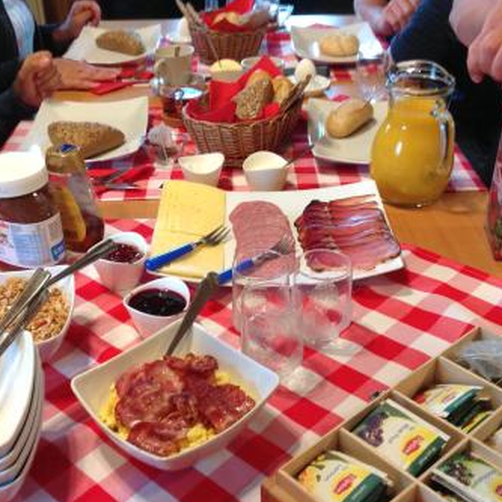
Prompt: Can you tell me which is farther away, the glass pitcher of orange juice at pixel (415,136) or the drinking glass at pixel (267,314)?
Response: The glass pitcher of orange juice

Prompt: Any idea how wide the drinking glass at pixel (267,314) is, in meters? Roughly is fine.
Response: 0.07 m

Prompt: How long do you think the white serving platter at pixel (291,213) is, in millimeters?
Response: 307 mm

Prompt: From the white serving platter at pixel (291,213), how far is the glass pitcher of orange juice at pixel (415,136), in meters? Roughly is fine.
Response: 0.19 m

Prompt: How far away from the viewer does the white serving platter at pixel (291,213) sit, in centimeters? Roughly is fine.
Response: 131 cm

